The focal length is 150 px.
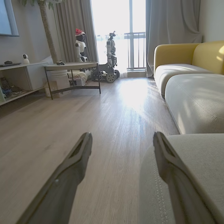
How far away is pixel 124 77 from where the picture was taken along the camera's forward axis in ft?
12.176

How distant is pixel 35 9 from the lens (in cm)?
268.2

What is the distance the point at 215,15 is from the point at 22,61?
3124 millimetres

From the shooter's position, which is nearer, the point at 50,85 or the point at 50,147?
the point at 50,147

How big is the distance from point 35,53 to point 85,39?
1251 mm

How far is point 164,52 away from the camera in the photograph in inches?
104.81

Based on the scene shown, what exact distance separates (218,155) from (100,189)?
21.55 inches

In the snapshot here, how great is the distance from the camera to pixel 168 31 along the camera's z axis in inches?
125.43

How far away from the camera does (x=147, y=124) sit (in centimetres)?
130.7

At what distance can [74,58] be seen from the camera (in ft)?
11.873

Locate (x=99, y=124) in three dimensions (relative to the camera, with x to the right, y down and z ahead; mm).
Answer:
(-112, 112, 1393)

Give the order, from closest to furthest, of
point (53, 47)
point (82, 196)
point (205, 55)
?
point (82, 196), point (205, 55), point (53, 47)

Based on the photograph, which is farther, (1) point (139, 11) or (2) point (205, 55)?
(1) point (139, 11)

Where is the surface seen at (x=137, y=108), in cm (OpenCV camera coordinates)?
(27.9, -3.6, 168.3)

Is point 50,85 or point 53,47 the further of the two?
point 53,47

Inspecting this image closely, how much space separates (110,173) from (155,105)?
3.582 ft

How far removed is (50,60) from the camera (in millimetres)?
2988

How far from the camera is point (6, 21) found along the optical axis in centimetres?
209.6

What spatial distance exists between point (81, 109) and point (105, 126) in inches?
22.74

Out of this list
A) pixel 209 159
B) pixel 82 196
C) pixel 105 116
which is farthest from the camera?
pixel 105 116

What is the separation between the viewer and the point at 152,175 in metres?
0.361

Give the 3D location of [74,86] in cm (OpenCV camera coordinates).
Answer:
(-59.3, -40.1, 252.1)

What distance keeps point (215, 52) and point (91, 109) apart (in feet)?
5.051
